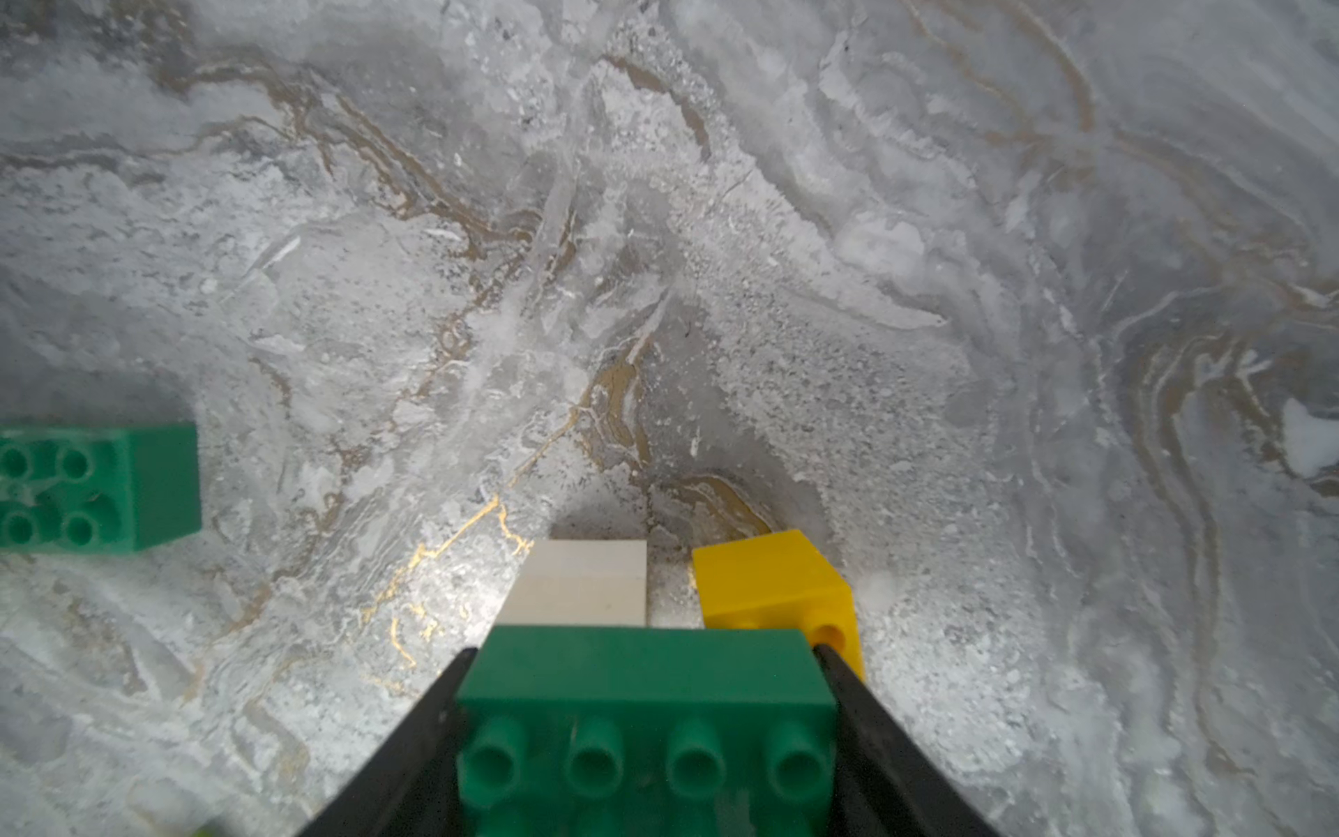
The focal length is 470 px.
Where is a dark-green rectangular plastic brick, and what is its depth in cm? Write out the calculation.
Position in the image: (639, 730)
Endpoints: (468, 731), (834, 731)
Span in pixels = 834 - 468 = 366 px
Physical span ≈ 5.4 cm
Distance from the camera = focal length * physical span / span in pixels = 470 * 5.4 / 366 = 6.9 cm
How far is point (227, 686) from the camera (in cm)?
13.3
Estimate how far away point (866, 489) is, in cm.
12.4
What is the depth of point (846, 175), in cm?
11.7
